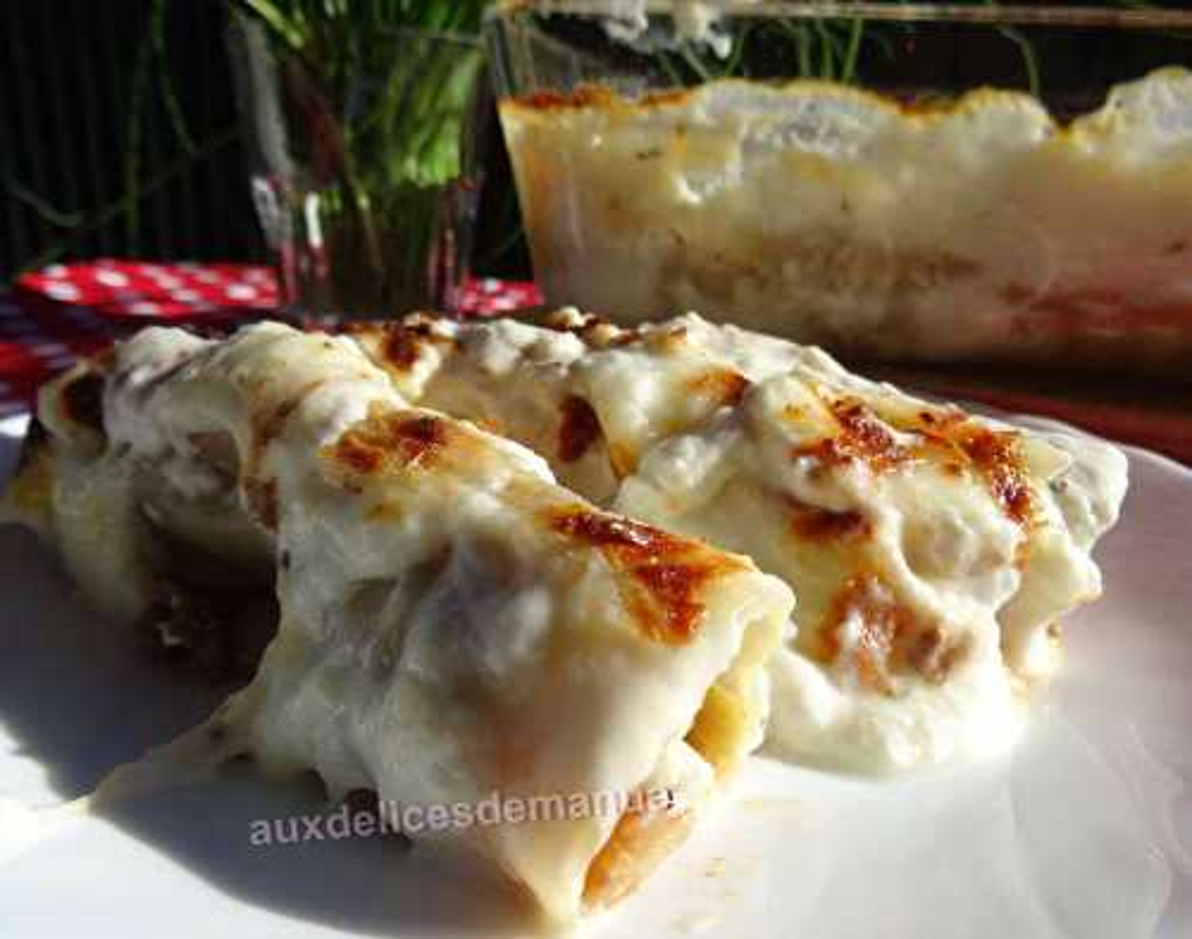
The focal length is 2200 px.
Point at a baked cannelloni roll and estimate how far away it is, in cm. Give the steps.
Pixel: (806, 506)
Edge pixels: (370, 327), (1050, 635)
Size in pixels = √((1050 − 370)² + (635 − 327)²) = 747 px
Physical size ≈ 8.0 cm
Distance from the camera = focal length × physical size / size in pixels = 2200 × 8.0 / 747 = 23.6 cm
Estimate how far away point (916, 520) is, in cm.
23.3
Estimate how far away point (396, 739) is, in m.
0.20
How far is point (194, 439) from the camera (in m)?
0.25
